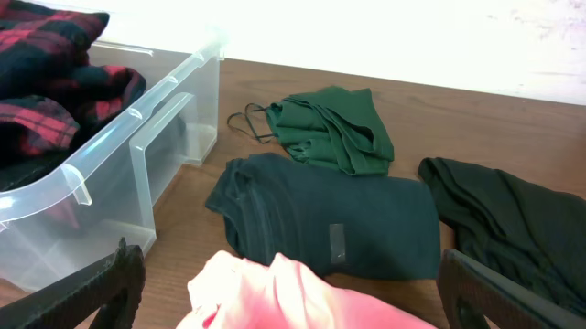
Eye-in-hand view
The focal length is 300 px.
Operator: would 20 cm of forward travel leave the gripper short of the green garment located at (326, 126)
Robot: yes
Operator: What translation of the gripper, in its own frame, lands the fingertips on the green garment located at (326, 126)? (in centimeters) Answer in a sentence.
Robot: Move the gripper 4.0 cm right, 3.4 cm down and 26.2 cm forward.
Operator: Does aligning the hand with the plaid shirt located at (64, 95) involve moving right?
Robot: no
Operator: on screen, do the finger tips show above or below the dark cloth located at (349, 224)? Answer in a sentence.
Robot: In the frame, the finger tips are below the dark cloth located at (349, 224).
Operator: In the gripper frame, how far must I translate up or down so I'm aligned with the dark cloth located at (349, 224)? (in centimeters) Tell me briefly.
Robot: You'd move 8.6 cm down.
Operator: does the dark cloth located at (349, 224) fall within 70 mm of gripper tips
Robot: no
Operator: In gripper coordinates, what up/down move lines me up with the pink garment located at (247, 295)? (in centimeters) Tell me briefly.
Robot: Move 7.2 cm down.
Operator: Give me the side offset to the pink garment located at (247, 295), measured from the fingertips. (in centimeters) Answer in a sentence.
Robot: Taken left-right from the claw, the pink garment located at (247, 295) is located 2.5 cm left.
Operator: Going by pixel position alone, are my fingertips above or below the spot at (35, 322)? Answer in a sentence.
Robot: The fingertips appear above the spot at (35, 322) in the picture.
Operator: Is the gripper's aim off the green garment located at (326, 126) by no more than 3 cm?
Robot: no
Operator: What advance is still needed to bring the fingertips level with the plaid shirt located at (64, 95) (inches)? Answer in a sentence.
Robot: The along-axis distance from the fingertips to the plaid shirt located at (64, 95) works out to 7.9 in.
